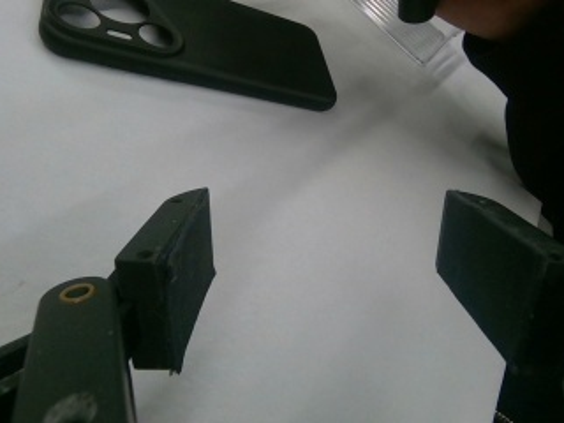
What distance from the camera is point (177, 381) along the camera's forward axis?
13.6 centimetres

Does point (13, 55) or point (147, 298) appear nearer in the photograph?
point (147, 298)

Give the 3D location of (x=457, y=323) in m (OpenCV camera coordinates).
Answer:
(0.097, 0.062, 0.209)

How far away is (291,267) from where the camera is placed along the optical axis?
0.591 ft

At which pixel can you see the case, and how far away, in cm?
[196,48], 21.0 cm

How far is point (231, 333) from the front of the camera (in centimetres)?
15.2

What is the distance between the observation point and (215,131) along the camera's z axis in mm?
201

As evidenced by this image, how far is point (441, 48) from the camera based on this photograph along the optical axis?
0.376 meters

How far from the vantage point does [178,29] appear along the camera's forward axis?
8.34 inches

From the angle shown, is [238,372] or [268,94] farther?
[268,94]

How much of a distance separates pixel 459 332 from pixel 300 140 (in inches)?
5.48

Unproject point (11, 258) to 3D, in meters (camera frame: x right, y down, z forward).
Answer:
(-0.093, 0.016, 0.132)

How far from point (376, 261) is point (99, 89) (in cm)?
16.3

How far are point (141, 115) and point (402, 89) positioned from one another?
21.4 centimetres

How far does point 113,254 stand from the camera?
5.80 inches

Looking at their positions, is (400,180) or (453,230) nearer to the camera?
(453,230)

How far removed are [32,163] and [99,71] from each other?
0.061m

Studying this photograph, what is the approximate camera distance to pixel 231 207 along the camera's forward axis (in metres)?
0.182
